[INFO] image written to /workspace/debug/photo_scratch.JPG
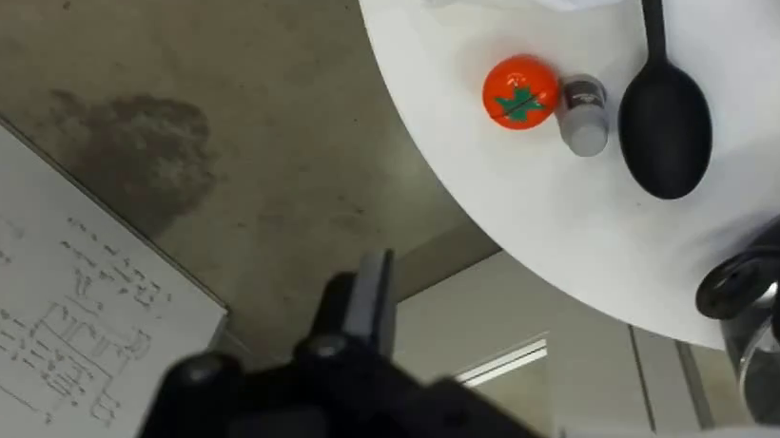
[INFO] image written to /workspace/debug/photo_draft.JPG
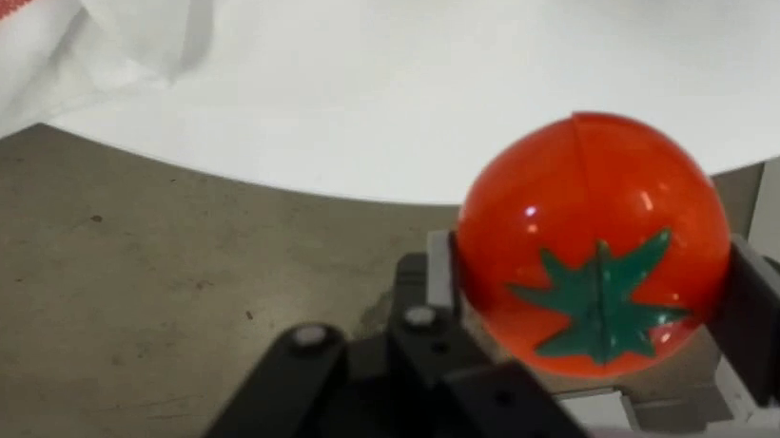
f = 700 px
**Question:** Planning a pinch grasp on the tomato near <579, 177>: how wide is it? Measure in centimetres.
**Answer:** roughly 5.6cm

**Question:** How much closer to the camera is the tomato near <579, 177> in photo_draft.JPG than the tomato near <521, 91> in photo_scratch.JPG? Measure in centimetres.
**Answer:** 39.8cm

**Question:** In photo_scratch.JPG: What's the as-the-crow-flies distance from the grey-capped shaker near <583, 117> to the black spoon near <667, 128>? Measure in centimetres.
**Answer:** roughly 7.4cm

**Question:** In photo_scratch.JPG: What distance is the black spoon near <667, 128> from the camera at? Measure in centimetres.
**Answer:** roughly 54.4cm

